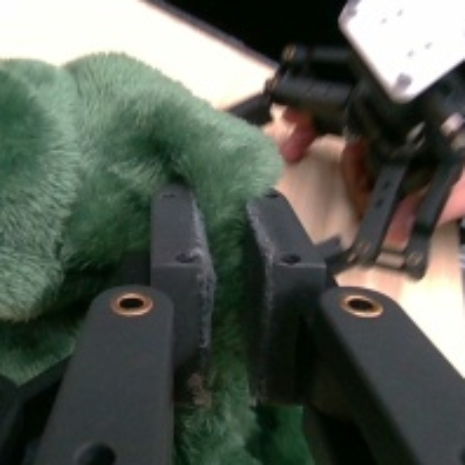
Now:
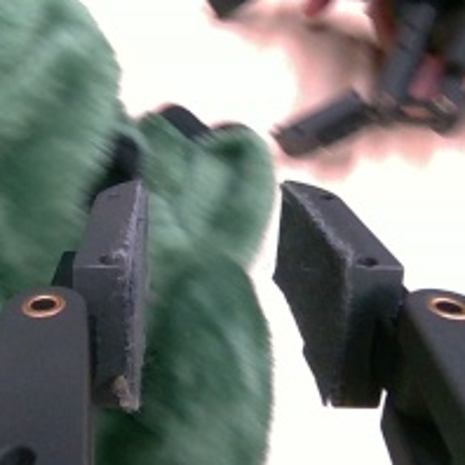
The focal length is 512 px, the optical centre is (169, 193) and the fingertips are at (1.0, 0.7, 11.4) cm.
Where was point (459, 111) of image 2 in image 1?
[427, 259]
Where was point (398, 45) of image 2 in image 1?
[375, 202]
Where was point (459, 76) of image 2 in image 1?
[426, 233]
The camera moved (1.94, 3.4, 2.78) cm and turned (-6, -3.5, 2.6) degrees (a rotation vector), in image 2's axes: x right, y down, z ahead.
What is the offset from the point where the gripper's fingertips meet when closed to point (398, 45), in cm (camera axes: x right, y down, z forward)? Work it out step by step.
Same point in image 1: (375, 202)
Lens distortion: small
Without the rotation = (375, 202) rotated by (6, 3.5, -2.6) degrees = (412, 137)
Shift in y = 137 - 45 = 92 px
Pixels from centre = 137 - 193 = -56 px
Depth = (focal length × move down - pixels from centre × move ahead) / shift = (512 × 3.4 - (-56) × 2.78) / 92 = (1740.8 - (-155.68)) / 92 = 1896.48 / 92 = 20.6 cm
Right of the camera = (x - centre x) × depth / focal length = (398 - 169) × 20.6 / 512 = 9.2 cm
Down from the camera = (y - centre y) × depth / focal length = (45 - 193) × 20.6 / 512 = -6.0 cm
From the fingertips = (right, down, depth) - fingertips = (9.2, -6.0, 20.6) - (1.0, 0.7, 11.4) = (8.2, -6.7, 9.2) cm
Between the fingers? no
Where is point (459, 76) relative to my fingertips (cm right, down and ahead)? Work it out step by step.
Same point in image 1: (426, 233)
Lens distortion: small
Without the rotation = (426, 233) rotated by (6, 3.5, -2.6) degrees = (466, 167)
Shift in y = 167 - 76 = 91 px
Pixels from centre = 167 - 193 = -26 px
Depth = (focal length × move down - pixels from centre × move ahead) / shift = (512 × 3.4 - (-26) × 2.78) / 91 = (1740.8 - (-72.28)) / 91 = 1813.08 / 91 = 19.9 cm
Right of the camera = (x - centre x) × depth / focal length = (459 - 169) × 19.9 / 512 = 11.3 cm
Down from the camera = (y - centre y) × depth / focal length = (76 - 193) × 19.9 / 512 = -4.5 cm
From the fingertips = (right, down, depth) - fingertips = (11.3, -4.5, 19.9) - (1.0, 0.7, 11.4) = (10.3, -5.2, 8.5) cm
Between the fingers? no
